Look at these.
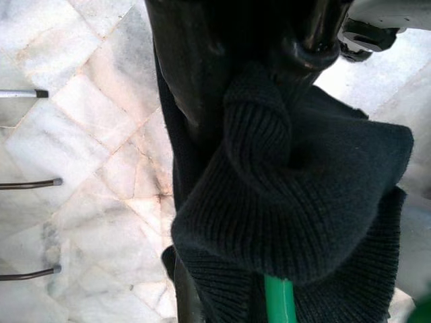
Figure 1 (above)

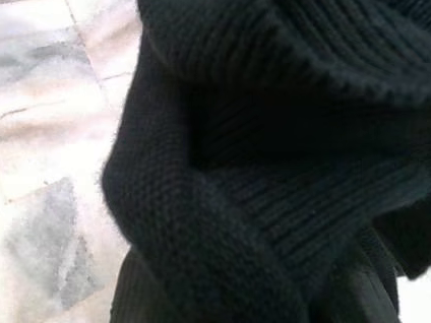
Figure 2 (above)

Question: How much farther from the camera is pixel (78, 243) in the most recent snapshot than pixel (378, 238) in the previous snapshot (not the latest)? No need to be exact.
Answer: 70 centimeters

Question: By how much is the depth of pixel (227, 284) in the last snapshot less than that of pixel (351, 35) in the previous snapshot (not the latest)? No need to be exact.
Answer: 30 centimeters

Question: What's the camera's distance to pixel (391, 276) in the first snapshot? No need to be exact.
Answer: Around 8 centimeters

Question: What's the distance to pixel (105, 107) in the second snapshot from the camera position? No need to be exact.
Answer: Around 89 centimeters

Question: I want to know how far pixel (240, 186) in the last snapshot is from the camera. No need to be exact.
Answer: Around 6 centimeters

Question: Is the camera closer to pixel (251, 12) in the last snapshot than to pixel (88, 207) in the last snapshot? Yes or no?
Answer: Yes

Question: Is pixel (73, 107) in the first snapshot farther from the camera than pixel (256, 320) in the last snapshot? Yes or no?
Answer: Yes

